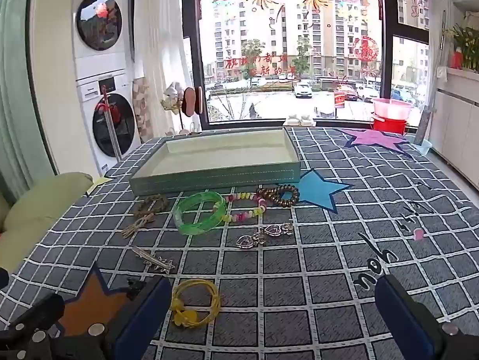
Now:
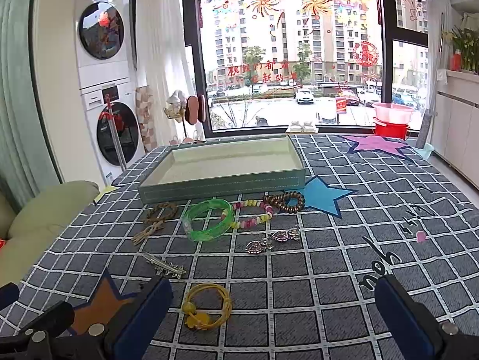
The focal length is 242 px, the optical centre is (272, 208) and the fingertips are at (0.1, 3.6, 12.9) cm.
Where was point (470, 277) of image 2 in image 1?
[469, 277]
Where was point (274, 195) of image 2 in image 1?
[267, 188]
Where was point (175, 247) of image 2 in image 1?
[164, 240]
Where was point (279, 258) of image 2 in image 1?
[271, 253]
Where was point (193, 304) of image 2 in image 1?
[181, 301]
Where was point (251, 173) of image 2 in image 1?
[245, 166]
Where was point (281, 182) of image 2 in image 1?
[276, 175]
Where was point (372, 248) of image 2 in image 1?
[368, 245]
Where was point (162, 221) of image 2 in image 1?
[153, 214]
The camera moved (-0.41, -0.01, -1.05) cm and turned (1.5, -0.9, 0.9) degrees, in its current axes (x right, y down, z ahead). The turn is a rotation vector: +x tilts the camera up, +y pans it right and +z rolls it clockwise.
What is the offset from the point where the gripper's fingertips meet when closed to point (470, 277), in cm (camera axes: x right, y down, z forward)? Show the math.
Same point in image 1: (469, 277)
Lens distortion: too large to triangulate
Depth ≈ 20.0 cm
Right of the camera ≈ 23.0 cm
Down from the camera ≈ 7.9 cm
Offset = (right, down, depth) - fingertips = (23.0, 7.9, 20.0) - (0.1, 3.6, 12.9) = (22.9, 4.3, 7.1) cm
Would closing now pinch that exact spot? no
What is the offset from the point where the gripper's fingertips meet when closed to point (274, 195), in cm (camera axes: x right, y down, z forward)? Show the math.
Same point in image 1: (267, 188)
Lens distortion: small
Corrected for the turn = (267, 188) rotated by (-1.5, 0.9, -0.9) degrees = (271, 194)
Shift in x = 271 - 274 = -3 px, too small to triangulate
Depth ≈ 36.3 cm
Right of the camera = (x - centre x) × depth / focal length = (274 - 272) × 36.3 / 242 = 0.3 cm
Down from the camera = (y - centre y) × depth / focal length = (195 - 208) × 36.3 / 242 = -1.9 cm
Offset = (right, down, depth) - fingertips = (0.3, -1.9, 36.3) - (0.1, 3.6, 12.9) = (0.2, -5.5, 23.4) cm
Would closing now pinch that exact spot? no
